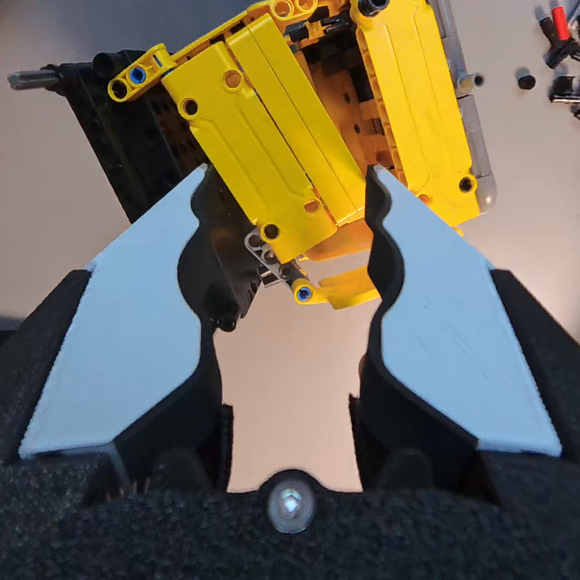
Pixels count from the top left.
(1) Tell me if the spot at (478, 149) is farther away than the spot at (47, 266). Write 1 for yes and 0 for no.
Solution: 0
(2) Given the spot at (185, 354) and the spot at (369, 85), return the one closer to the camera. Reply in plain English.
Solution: The spot at (185, 354) sits closer.
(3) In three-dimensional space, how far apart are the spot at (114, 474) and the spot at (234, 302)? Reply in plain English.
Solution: Best guess: 10.2 centimetres.
